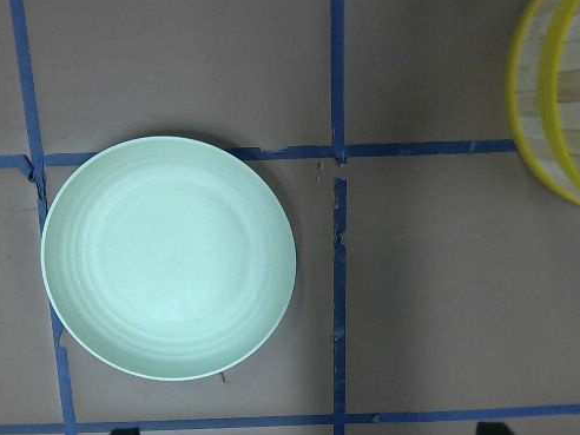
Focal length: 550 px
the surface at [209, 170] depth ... 0.428 meters
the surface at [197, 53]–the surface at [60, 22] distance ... 0.105 meters
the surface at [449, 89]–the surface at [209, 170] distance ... 0.199 meters
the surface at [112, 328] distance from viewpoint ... 0.446 meters
